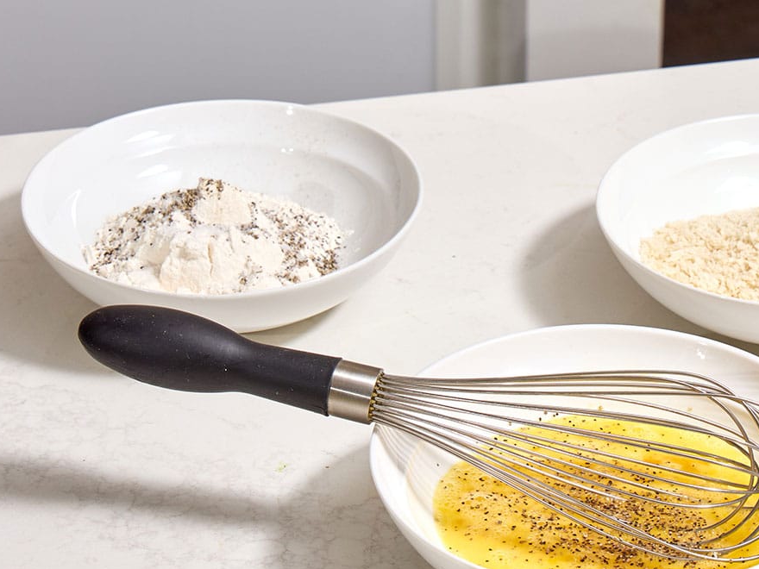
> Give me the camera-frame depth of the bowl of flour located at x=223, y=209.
0.762m
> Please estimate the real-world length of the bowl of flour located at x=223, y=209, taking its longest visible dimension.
0.201m
